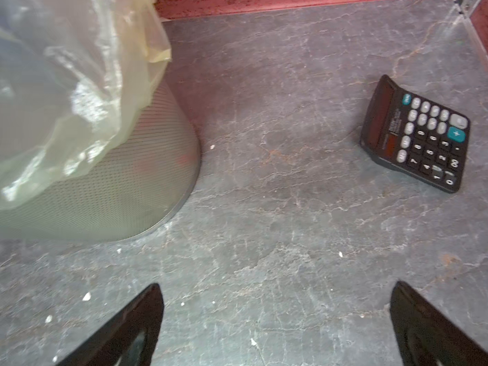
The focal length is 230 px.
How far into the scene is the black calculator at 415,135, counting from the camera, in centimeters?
~32.2 centimeters
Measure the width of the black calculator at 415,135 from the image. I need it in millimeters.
~144 millimeters
